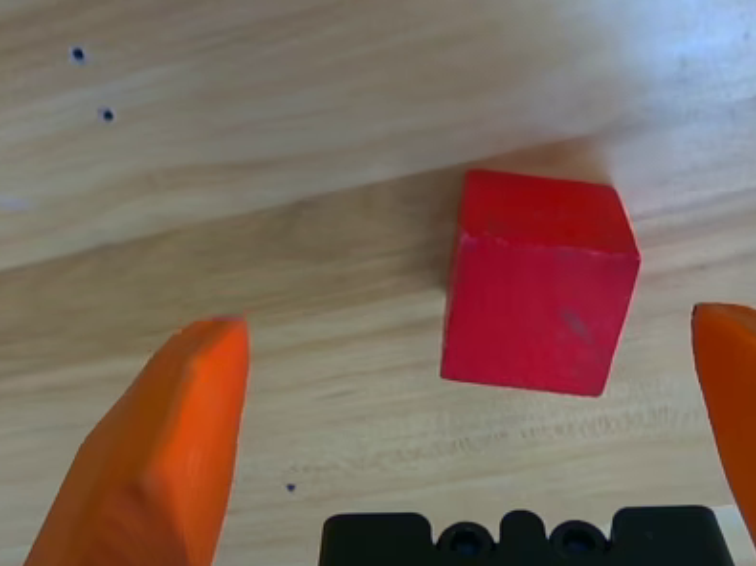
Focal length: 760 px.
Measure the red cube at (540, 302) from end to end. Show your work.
True size ≈ 5.4 cm
Opposite edges: (530, 390), (556, 181)
Size in the image = √((556 − 530)² + (390 − 181)²) = 211 px
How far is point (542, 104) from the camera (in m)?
0.189
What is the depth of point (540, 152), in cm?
19.5
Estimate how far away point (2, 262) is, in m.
0.223
